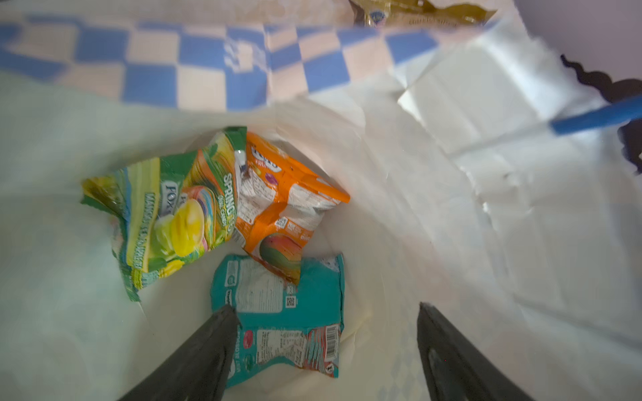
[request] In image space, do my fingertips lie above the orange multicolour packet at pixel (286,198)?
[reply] No.
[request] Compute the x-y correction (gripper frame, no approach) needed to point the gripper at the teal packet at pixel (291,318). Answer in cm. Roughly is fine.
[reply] Left by 4 cm, down by 15 cm.
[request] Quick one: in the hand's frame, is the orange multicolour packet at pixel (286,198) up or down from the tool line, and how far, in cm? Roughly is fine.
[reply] Down by 3 cm.
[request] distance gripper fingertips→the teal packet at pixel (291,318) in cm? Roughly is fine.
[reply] ~19 cm.
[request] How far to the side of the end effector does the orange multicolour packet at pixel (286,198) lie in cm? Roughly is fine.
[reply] Left by 4 cm.
